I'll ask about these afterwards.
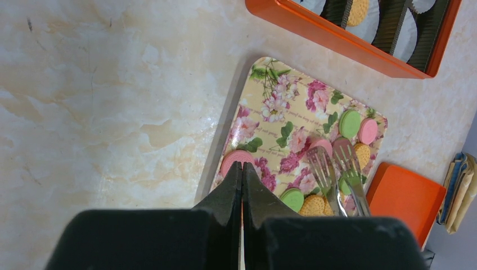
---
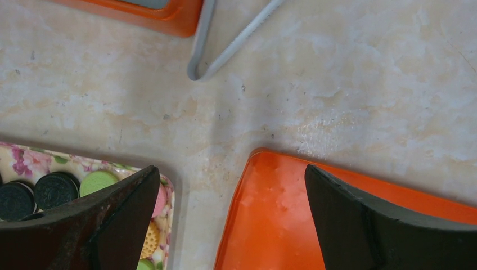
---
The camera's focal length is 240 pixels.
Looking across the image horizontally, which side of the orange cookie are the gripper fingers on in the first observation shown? left
